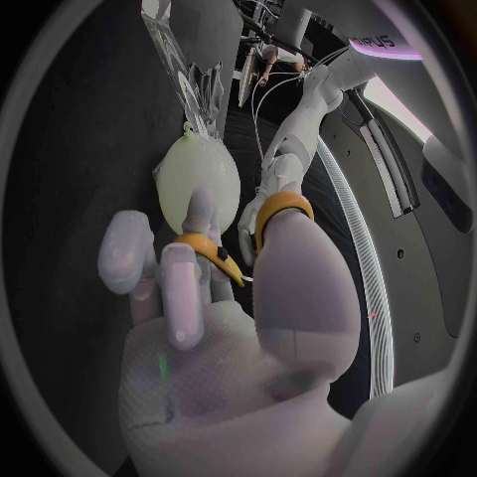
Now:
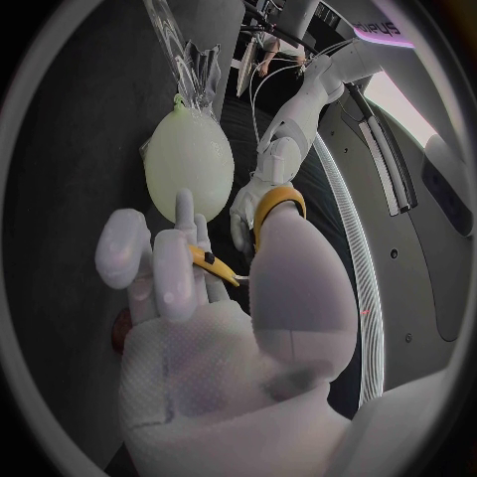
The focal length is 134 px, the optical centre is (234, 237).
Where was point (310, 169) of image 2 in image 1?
[314, 174]
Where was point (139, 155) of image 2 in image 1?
[152, 177]
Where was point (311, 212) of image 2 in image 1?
[317, 218]
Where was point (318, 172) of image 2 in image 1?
[322, 176]
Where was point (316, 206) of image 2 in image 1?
[321, 211]
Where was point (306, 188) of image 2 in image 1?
[311, 194]
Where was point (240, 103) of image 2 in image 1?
[243, 113]
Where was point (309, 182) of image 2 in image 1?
[314, 187]
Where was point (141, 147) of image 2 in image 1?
[154, 170]
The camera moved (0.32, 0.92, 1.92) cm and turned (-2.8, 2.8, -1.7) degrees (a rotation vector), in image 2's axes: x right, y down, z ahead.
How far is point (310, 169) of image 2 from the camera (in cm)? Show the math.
Same point in image 1: (314, 174)
Lens distortion: too large to triangulate
Estimated depth: about 158.1 cm
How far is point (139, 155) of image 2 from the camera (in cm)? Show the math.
Same point in image 1: (152, 177)
Lens distortion: too large to triangulate
Estimated depth: about 17.1 cm
